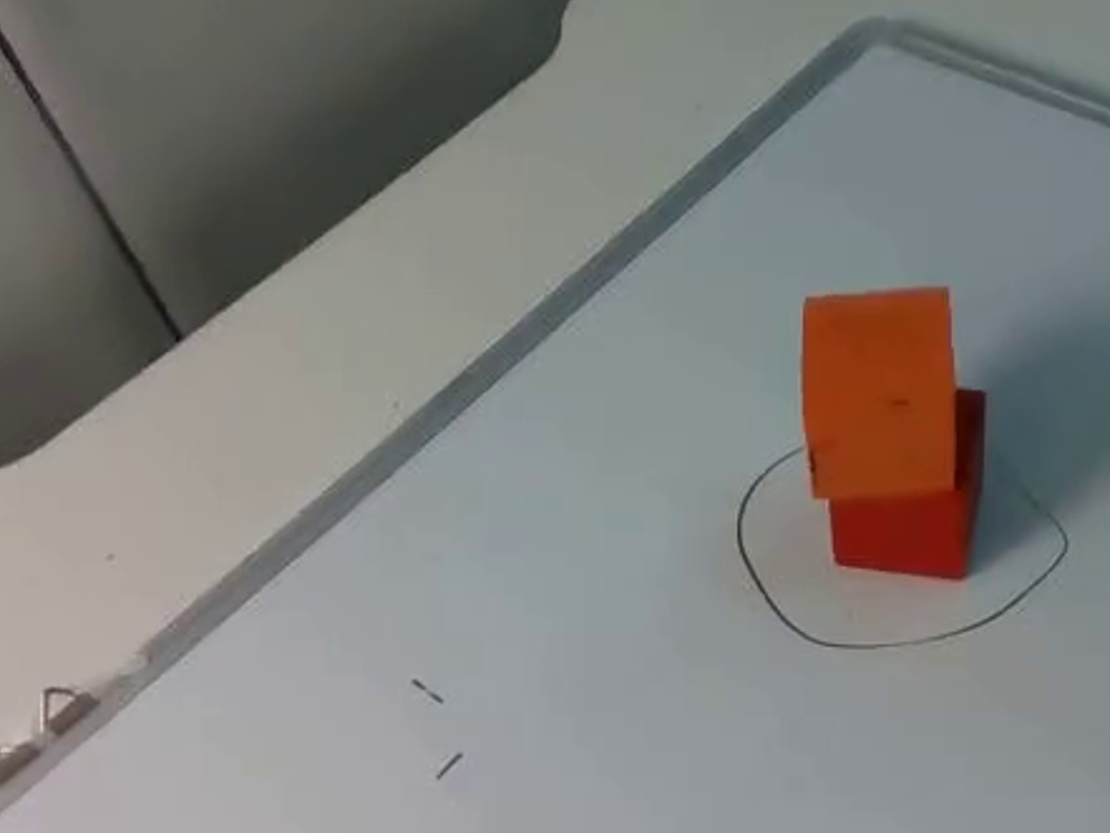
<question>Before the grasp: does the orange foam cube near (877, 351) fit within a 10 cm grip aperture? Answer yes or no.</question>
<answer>Yes.</answer>
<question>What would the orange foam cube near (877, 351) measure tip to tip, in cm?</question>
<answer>I'd say 6.8 cm.</answer>
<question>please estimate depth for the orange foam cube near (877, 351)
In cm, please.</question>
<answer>Somewhere near 50.4 cm.</answer>
